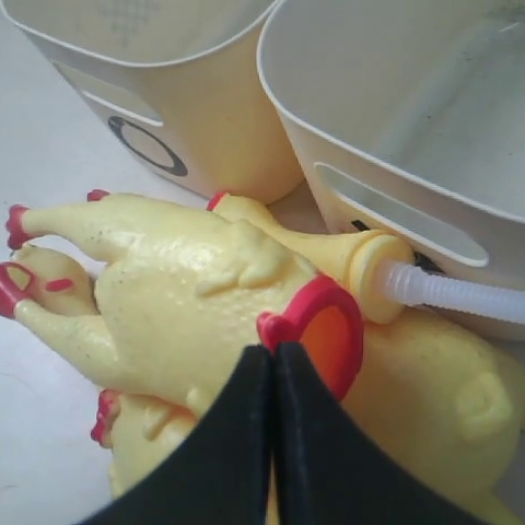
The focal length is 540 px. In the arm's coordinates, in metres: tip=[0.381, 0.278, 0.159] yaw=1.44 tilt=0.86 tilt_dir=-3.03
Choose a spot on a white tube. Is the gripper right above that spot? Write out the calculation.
White tube: pixel (409, 287)
Going straight down, the gripper lands at: (358, 457)
Error right in the picture ≈ 0.034 m
Error up in the picture ≈ 0.056 m
Picture right, in the arm's axes = (cos(yaw), sin(yaw)) = (cos(1.44), sin(1.44)) = (0.130, 0.991)
Picture up, in the arm's axes = (-sin(yaw), cos(yaw)) = (-0.991, 0.130)
Move = error right · picture right + error up · picture up = 0.034 · (0.130, 0.991) + 0.056 · (-0.991, 0.130) = (-0.051, 0.041) m
Goal = tip + move = (0.381, 0.278) + (-0.051, 0.041) = (0.330, 0.319) m
Distance to move = √((-0.051)² + 0.041²) = 0.065 m
Lined up (within 0.02 m)? 0.065 ≥ 0.02, so no
